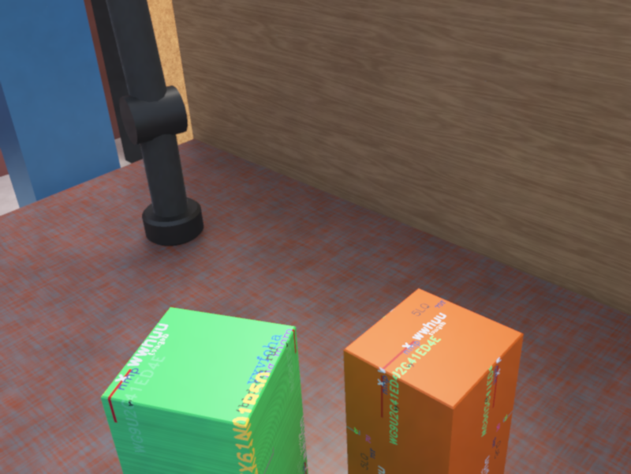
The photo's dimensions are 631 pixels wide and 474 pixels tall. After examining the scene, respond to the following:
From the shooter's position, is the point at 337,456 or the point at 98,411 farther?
the point at 98,411

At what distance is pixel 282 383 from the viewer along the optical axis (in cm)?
35.4

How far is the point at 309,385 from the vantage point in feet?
2.063

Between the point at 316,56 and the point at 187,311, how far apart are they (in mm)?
562

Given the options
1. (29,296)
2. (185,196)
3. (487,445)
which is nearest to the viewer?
(487,445)

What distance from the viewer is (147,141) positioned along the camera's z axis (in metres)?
0.785

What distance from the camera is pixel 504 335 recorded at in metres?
0.371

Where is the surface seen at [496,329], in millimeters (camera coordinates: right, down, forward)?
(101, 51, 376)

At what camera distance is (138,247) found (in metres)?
0.852

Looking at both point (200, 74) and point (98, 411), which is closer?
point (98, 411)

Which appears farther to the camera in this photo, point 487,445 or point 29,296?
point 29,296

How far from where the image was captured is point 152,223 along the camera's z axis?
32.93 inches

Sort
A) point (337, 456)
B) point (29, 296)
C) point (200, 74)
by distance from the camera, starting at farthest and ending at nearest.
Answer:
point (200, 74)
point (29, 296)
point (337, 456)

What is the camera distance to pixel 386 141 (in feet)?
2.762

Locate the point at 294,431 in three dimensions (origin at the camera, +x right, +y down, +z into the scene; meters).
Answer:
(-0.012, 0.111, 0.387)

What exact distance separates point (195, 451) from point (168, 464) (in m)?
0.022

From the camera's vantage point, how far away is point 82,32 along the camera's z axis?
6.298 feet

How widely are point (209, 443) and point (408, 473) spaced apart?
0.398ft

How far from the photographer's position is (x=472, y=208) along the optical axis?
0.789 meters

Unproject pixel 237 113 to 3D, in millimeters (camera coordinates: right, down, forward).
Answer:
(-119, -189, 1037)

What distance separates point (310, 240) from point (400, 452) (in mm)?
489

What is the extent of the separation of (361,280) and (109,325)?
0.280 meters

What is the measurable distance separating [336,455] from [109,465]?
0.619ft
